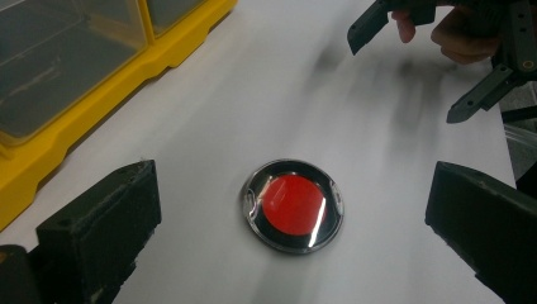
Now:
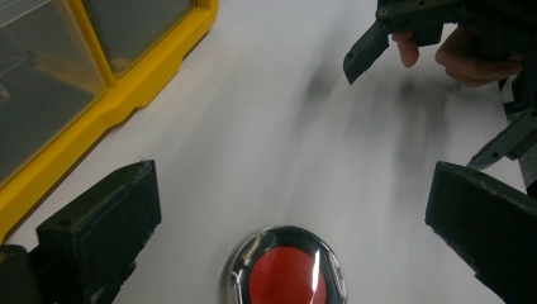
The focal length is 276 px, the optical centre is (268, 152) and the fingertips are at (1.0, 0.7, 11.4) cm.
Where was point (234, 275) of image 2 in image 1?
[250, 191]
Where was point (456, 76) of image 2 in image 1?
[450, 54]
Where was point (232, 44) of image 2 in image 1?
[250, 25]
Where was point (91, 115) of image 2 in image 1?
[134, 66]
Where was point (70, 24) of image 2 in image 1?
out of view
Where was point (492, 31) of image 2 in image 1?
[476, 6]
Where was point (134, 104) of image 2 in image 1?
[168, 62]
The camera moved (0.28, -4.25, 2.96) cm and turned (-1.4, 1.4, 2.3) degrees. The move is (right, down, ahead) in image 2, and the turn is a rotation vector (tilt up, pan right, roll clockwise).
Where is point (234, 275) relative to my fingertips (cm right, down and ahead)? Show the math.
In image 1: (250, 191)
Lens distortion: small
Without the rotation = (250, 191) rotated by (1.4, -1.4, -2.3) degrees = (245, 185)
Parallax in y = 185 - 275 = -90 px
Pixels from centre = 185 - 152 = 33 px
Depth = (focal length * move down - pixels from centre * move ahead) / parallax = (276 * (-4.25) - 33 * 2.96) / (-90) = (-1173 - 97.68) / (-90) = -1270.68 / (-90) = 14.1 cm
Right of the camera = (x - centre x) * depth / focal length = (234 - 268) * 14.1 / 276 = -1.7 cm
Down from the camera = (y - centre y) * depth / focal length = (275 - 152) * 14.1 / 276 = 6.3 cm
From the fingertips = (right, down, depth) - fingertips = (-1.7, 6.3, 14.1) - (1.0, 0.7, 11.4) = (-2.7, 5.6, 2.7) cm
Between the fingers? no
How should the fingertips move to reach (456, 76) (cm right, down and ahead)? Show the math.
In image 1: (450, 54)
Lens distortion: small
Without the rotation = (450, 54) rotated by (1.4, -1.4, -2.3) degrees = (438, 41)
Parallax in y = 41 - 76 = -35 px
Pixels from centre = 41 - 152 = -111 px
Depth = (focal length * move down - pixels from centre * move ahead) / parallax = (276 * (-4.25) - (-111) * 2.96) / (-35) = (-1173 - (-328.56)) / (-35) = -844.44 / (-35) = 24.1 cm
Right of the camera: about 16.6 cm
Down from the camera: about -6.7 cm
From the fingertips = (right, down, depth) - fingertips = (16.6, -6.7, 24.1) - (1.0, 0.7, 11.4) = (15.6, -7.4, 12.7) cm
Between the fingers? no
